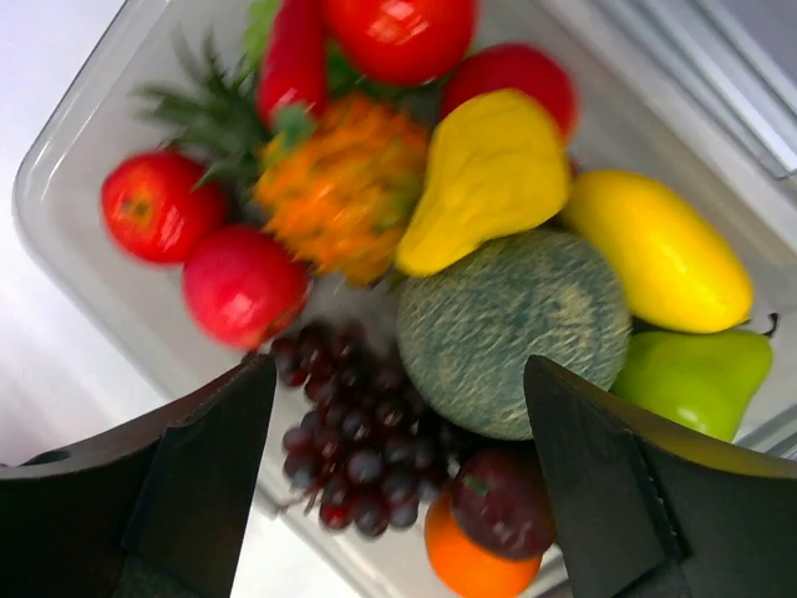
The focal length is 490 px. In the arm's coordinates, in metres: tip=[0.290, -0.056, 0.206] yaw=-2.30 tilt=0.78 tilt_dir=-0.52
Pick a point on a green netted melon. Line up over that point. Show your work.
Green netted melon: at (517, 330)
Going straight down, the gripper lands at: (435, 326)
Offset right in the picture ≈ 0.038 m
Offset up in the picture ≈ 0.000 m
Picture right, in the arm's axes = (cos(yaw), sin(yaw)) = (cos(-2.30), sin(-2.30)) = (-0.666, -0.746)
Picture up, in the arm's axes = (-sin(yaw), cos(yaw)) = (0.746, -0.666)
Move = offset right × picture right + offset up × picture up = 0.038 × (-0.666, -0.746) + 0.000 × (0.746, -0.666) = (-0.025, -0.028) m
Target = tip + move = (0.290, -0.056) + (-0.025, -0.028) = (0.265, -0.084) m
Length of the move = √((-0.025)² + (-0.028)²) = 0.038 m
Lined up to begin with (within 0.02 m)? 0.038 ≥ 0.02, so no
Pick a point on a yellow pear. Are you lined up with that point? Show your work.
Yellow pear: at (492, 175)
Going straight down, the gripper lands at: (435, 326)
Offset right in the picture ≈ 0.026 m
Offset up in the picture ≈ 0.067 m
Picture right, in the arm's axes = (cos(yaw), sin(yaw)) = (cos(-2.30), sin(-2.30)) = (-0.666, -0.746)
Picture up, in the arm's axes = (-sin(yaw), cos(yaw)) = (0.746, -0.666)
Move = offset right × picture right + offset up × picture up = 0.026 × (-0.666, -0.746) + 0.067 × (0.746, -0.666) = (0.033, -0.064) m
Target = tip + move = (0.290, -0.056) + (0.033, -0.064) = (0.323, -0.120) m
Length of the move = √(0.033² + (-0.064)²) = 0.072 m
Lined up (within 0.02 m)? 0.072 ≥ 0.02, so no
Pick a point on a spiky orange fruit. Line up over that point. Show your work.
Spiky orange fruit: at (343, 187)
Going straight down, the gripper lands at: (435, 326)
Offset right in the picture ≈ -0.045 m
Offset up in the picture ≈ 0.066 m
Picture right, in the arm's axes = (cos(yaw), sin(yaw)) = (cos(-2.30), sin(-2.30)) = (-0.666, -0.746)
Picture up, in the arm's axes = (-sin(yaw), cos(yaw)) = (0.746, -0.666)
Move = offset right × picture right + offset up × picture up = -0.045 × (-0.666, -0.746) + 0.066 × (0.746, -0.666) = (0.079, -0.010) m
Target = tip + move = (0.290, -0.056) + (0.079, -0.010) = (0.369, -0.066) m
Length of the move = √(0.079² + (-0.010)²) = 0.080 m
Lined up to begin with (within 0.02 m)? 0.080 ≥ 0.02, so no
